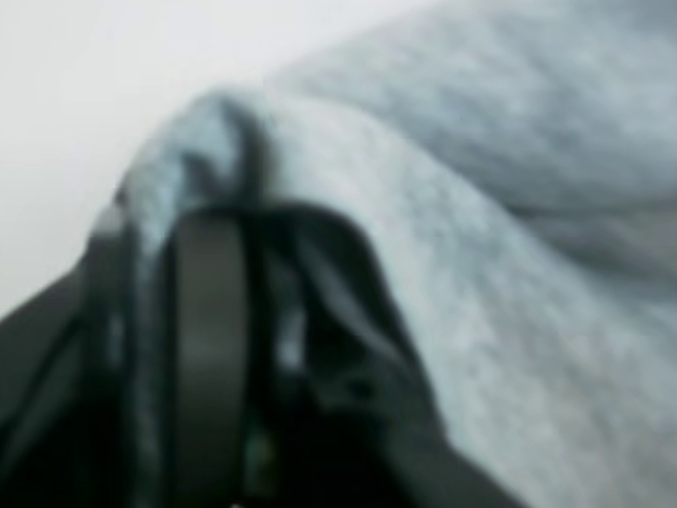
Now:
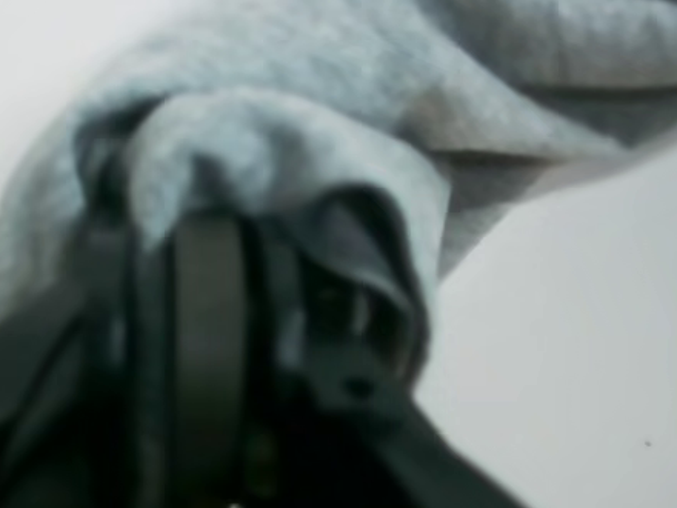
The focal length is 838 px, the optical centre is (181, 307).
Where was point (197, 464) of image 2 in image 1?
on the gripper
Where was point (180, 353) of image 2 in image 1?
on the gripper
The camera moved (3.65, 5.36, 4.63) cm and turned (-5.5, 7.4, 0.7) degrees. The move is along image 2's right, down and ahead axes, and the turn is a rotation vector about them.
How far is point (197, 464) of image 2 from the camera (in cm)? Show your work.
In image 1: it moves with the camera, so can't triangulate
Depth by eye: about 9.3 cm
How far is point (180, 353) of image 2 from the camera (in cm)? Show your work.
In image 1: it moves with the camera, so can't triangulate
Depth by eye: about 9.1 cm
